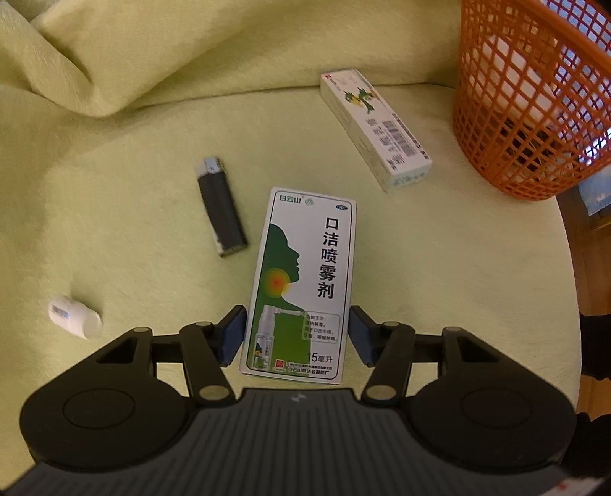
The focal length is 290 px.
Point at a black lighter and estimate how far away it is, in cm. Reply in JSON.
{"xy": [220, 206], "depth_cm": 19.9}
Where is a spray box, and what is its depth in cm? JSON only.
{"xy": [302, 283], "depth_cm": 13.8}
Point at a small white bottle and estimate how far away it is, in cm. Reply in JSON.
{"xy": [75, 321], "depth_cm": 16.0}
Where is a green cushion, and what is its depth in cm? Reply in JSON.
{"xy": [115, 229], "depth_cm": 20.5}
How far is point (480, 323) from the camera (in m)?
0.176
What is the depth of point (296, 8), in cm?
17.4
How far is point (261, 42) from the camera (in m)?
0.206
